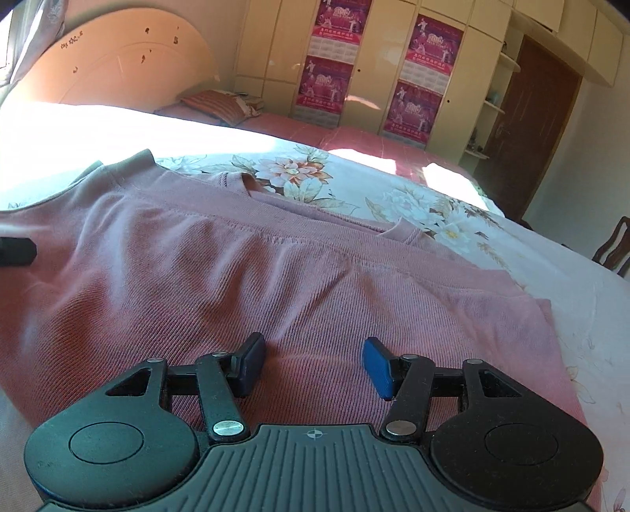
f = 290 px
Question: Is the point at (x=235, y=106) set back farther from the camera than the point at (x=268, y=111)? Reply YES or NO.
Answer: NO

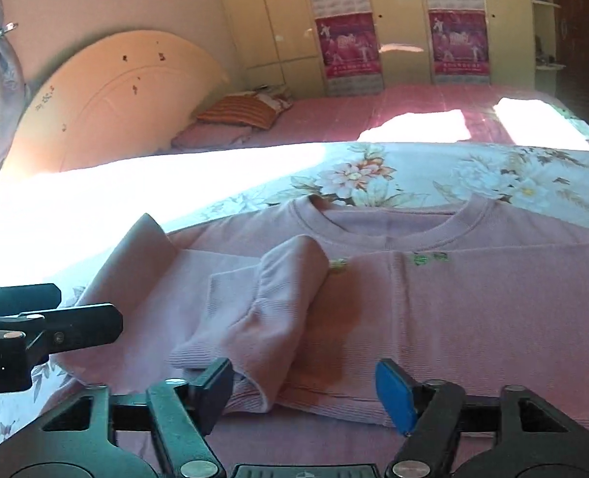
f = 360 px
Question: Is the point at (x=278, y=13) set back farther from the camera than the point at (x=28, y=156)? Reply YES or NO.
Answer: YES

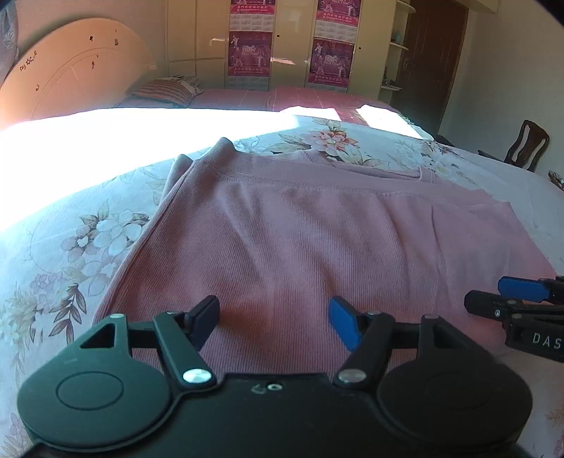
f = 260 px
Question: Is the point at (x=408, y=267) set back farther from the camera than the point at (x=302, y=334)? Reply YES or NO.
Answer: YES

